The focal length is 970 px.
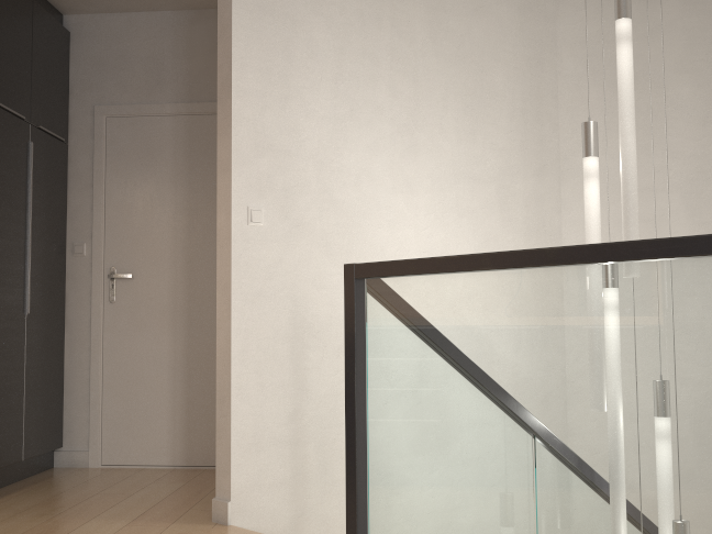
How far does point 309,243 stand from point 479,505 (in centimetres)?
180

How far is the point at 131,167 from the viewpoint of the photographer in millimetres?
5696

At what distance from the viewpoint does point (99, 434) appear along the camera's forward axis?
18.4ft

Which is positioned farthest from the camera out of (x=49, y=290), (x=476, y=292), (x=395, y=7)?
(x=49, y=290)

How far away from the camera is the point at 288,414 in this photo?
418cm

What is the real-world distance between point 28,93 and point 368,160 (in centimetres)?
193

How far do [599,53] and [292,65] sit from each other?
214 centimetres

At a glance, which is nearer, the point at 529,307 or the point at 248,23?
the point at 529,307

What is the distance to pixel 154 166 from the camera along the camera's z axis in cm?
569

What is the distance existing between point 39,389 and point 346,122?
2274mm

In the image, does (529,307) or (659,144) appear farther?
(659,144)

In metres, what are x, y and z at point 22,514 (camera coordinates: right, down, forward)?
(-1.44, 1.07, 4.15)

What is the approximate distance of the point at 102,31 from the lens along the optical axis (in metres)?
5.76

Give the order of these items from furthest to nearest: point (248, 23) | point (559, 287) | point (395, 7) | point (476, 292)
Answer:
point (395, 7) > point (248, 23) > point (476, 292) > point (559, 287)

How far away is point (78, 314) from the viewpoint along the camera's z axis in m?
5.66

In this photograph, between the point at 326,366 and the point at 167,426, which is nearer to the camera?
the point at 326,366

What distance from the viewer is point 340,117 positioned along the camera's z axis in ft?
14.7

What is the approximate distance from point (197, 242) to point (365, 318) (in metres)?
2.66

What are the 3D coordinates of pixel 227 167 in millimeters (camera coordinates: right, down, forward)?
(-539, -418, 4064)

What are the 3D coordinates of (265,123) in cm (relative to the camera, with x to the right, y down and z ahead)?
(-39, -62, 418)

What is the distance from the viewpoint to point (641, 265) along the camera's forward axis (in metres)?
2.42

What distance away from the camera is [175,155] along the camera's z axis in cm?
569

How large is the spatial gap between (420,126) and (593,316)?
97.0 inches
